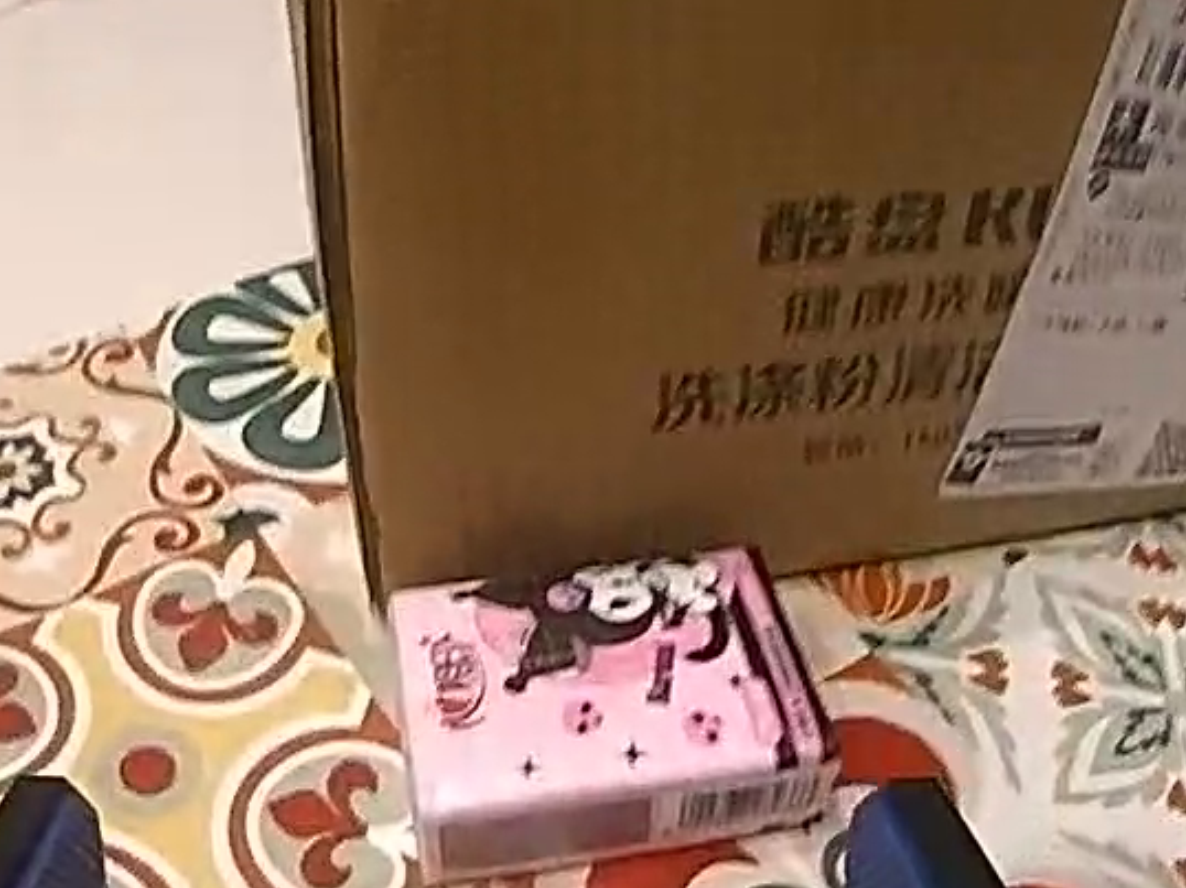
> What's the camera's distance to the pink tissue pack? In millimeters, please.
220
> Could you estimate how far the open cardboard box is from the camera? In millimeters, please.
204
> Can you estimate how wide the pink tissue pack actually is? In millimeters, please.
70
